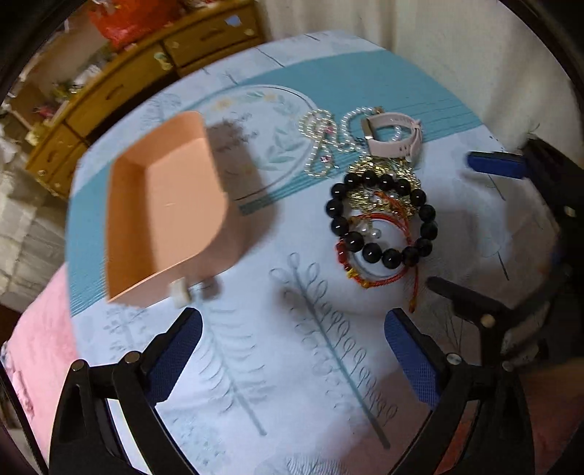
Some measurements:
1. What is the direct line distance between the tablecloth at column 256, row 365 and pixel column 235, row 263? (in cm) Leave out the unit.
8.5
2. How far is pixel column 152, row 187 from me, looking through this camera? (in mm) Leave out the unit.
222
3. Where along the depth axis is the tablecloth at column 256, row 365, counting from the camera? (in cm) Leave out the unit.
15.7
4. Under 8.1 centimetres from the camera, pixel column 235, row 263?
No
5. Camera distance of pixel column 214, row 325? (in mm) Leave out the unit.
170
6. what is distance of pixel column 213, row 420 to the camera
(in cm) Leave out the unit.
14.5
